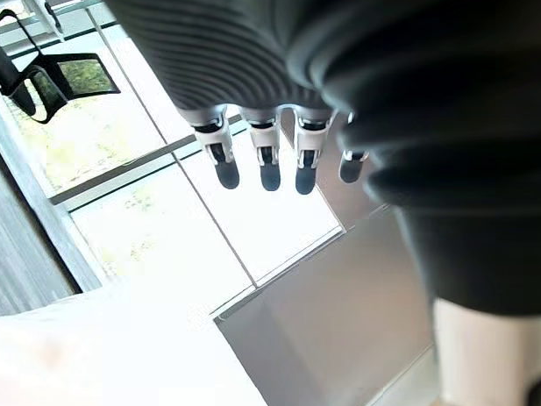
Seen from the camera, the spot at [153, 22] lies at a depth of 6.8 cm.
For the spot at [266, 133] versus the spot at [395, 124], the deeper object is the spot at [266, 133].
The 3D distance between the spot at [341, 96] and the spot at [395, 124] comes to 1.4 cm.
